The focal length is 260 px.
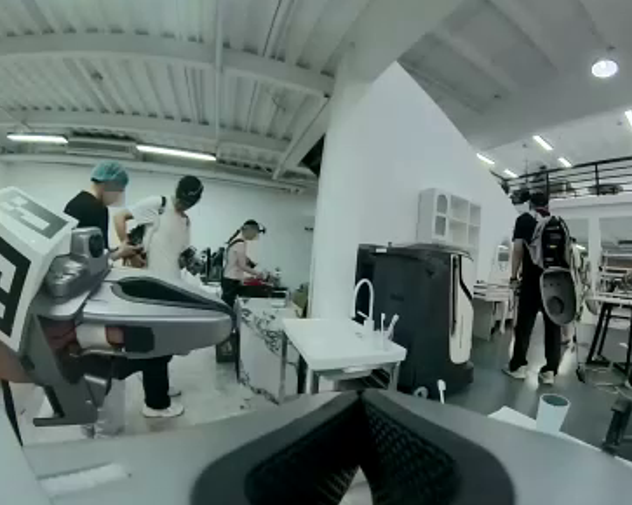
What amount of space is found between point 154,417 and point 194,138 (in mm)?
3383

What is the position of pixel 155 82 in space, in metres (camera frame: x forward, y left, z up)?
(2.437, 1.777, 1.807)

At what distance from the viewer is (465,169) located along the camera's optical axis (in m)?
3.248

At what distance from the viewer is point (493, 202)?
347.7cm

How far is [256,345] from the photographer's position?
189.8 centimetres

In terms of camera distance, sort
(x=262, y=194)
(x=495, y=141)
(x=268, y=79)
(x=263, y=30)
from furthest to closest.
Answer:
(x=495, y=141) → (x=262, y=194) → (x=268, y=79) → (x=263, y=30)

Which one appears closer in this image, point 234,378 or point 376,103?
point 234,378

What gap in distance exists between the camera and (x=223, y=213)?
4723 mm

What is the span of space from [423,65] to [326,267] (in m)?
5.618

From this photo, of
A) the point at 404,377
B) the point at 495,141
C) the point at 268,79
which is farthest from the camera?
the point at 495,141

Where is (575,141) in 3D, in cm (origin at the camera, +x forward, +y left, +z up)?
(456.0, -653.8, 303.0)

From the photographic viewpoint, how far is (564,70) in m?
3.373

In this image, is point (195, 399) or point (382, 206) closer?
point (195, 399)

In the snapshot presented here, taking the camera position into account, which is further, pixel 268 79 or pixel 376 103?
pixel 376 103

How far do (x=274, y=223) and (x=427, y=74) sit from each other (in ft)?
15.844

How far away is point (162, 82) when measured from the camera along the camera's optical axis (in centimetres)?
244.0

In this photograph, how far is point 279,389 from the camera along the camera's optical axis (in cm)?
171.6

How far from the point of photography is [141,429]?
4.432ft

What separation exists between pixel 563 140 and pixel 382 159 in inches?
246.84

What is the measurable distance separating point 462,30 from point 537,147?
13.408 ft

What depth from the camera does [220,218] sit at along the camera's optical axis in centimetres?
470.4

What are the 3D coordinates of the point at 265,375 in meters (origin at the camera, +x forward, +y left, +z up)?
(1.881, 0.399, -0.914)

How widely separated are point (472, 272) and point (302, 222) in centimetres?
374.8
